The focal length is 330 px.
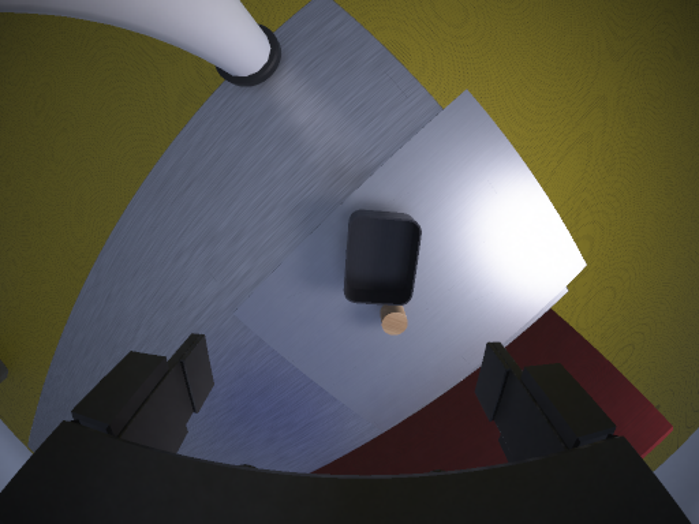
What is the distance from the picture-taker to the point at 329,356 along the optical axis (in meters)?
0.52

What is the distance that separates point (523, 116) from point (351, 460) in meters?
1.43

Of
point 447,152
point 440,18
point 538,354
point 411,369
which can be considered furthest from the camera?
point 440,18

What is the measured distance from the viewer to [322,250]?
460 millimetres

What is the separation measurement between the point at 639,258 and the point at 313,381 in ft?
6.05

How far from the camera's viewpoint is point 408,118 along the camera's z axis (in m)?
0.41

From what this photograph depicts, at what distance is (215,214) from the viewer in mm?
447

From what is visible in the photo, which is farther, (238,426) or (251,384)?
(238,426)

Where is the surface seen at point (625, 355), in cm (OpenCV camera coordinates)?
(175.0, 59.2, 152.3)

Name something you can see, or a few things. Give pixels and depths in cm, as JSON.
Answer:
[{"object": "tray", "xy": [381, 257], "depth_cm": 45.9}, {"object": "cylinder", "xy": [393, 319], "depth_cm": 45.4}]

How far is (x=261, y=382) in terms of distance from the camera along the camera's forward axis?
0.54m

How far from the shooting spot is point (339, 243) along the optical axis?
0.46m

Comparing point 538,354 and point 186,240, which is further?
point 538,354

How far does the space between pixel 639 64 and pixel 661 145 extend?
0.44m

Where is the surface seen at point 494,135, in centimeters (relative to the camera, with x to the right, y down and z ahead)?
(20.2, -17.5, 40.7)

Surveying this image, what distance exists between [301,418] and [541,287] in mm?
480

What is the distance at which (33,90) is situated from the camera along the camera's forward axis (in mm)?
1043

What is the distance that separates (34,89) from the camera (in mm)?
1041
